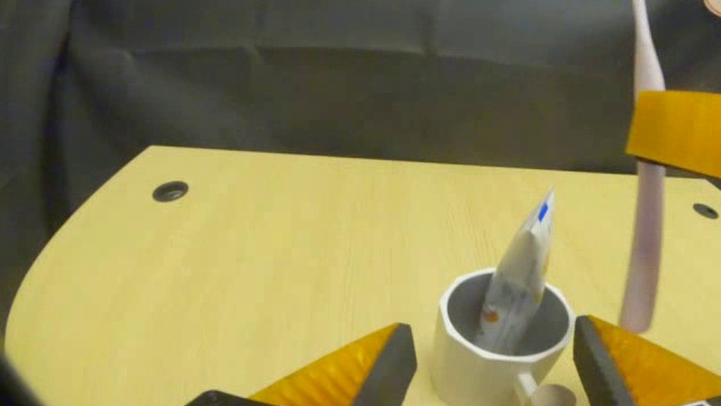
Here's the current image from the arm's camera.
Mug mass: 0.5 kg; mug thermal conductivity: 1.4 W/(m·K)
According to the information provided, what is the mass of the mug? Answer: The mass of the mug is 0.5 kg.
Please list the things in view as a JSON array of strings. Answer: ["white mug", "tube-like packet", "pale wooden table", "dark fabric backdrop", "orange and black gripper fingers", "slender pale pink object"]
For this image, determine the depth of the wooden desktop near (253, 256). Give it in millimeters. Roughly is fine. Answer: Its depth is about 395 mm.
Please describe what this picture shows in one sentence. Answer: A white mug holding a tube-like packet stands on a pale wooden table in front of a dark fabric backdrop, with orange and black gripper fingers in the foreground and a slender pale pink object held at the right.
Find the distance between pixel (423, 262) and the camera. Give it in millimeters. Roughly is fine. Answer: That's 388 mm.
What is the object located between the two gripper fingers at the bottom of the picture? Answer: A white mug
